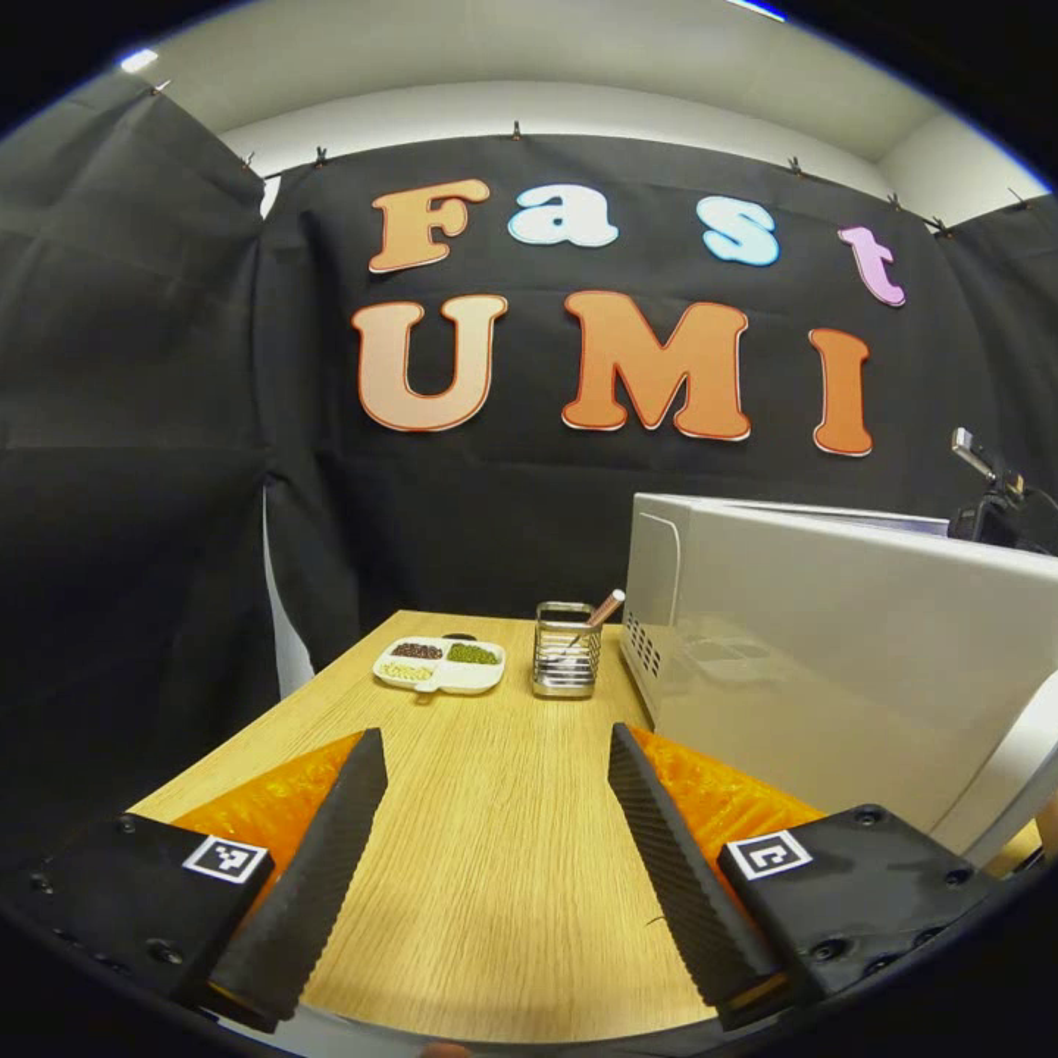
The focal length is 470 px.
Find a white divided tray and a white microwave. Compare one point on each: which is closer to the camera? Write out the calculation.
White divided tray: at (459, 678), depth ≈ 53.0 cm
White microwave: at (772, 614), depth ≈ 24.4 cm
Compare the depths: 24.4 < 53.0
Closer: white microwave
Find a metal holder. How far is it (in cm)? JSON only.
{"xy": [563, 678], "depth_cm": 51.3}
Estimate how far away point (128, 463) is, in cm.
58.1
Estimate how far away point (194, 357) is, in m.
0.715
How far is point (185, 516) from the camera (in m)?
0.708
